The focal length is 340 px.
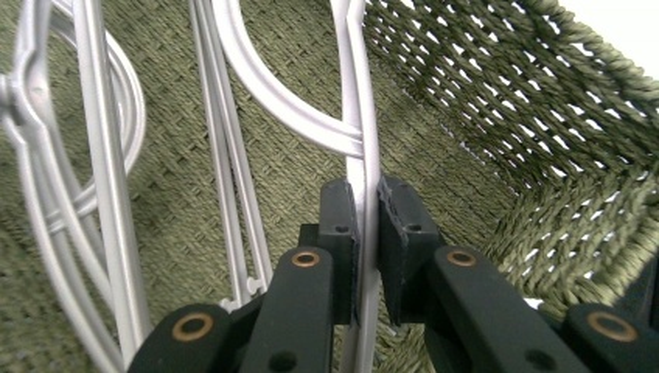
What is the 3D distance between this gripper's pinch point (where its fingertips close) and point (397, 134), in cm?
13.8

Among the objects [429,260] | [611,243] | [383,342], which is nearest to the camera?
[429,260]

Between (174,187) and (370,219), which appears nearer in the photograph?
(370,219)

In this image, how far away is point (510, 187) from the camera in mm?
234

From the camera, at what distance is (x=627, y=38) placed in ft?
0.911

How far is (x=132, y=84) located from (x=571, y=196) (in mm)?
244

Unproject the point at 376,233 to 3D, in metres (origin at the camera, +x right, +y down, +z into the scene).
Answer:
(0.012, 0.013, 0.090)

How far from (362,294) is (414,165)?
0.160 metres

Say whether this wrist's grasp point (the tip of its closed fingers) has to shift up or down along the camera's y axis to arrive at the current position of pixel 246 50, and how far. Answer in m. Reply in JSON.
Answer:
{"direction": "up", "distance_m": 0.046}

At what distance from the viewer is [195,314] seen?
0.060m

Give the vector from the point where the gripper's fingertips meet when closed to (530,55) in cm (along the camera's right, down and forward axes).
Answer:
(8.2, -6.7, 3.8)

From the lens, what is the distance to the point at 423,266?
0.075 m

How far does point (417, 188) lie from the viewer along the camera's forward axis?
0.230m

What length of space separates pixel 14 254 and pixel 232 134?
0.144 meters

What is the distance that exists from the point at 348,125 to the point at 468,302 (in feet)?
0.167

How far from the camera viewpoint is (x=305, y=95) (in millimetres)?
240

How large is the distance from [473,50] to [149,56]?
0.210 metres

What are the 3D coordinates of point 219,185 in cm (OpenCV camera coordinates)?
(-7.1, 0.0, 21.7)

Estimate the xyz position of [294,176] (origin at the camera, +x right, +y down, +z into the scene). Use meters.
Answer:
(-0.024, -0.007, 0.226)

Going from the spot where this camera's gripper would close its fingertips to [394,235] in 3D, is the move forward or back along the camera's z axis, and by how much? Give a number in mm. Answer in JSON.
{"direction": "back", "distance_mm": 34}

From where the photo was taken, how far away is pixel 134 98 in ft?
0.605

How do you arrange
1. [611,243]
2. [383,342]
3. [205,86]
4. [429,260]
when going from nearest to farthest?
[429,260] → [611,243] → [383,342] → [205,86]

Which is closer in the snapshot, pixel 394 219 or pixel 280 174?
pixel 394 219

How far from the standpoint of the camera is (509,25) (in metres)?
0.149

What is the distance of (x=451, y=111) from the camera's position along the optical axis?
228mm

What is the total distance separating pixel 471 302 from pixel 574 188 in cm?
16.2

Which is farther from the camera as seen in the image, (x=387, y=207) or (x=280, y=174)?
(x=280, y=174)
